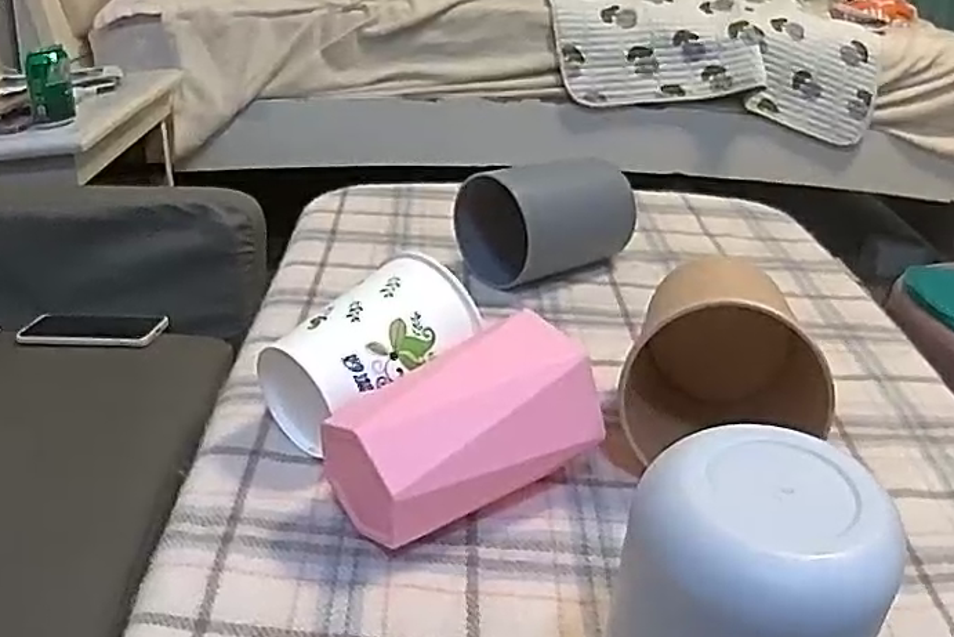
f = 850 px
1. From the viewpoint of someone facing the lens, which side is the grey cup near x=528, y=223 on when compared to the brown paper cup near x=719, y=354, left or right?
Right
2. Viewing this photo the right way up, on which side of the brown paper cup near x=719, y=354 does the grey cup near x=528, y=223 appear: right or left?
Left
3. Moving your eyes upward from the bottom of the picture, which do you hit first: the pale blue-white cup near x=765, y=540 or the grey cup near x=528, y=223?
The pale blue-white cup
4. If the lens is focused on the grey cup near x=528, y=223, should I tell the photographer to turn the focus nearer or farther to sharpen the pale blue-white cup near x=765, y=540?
Nearer
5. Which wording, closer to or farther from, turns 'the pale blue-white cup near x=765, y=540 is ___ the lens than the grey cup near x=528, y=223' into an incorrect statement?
Farther from
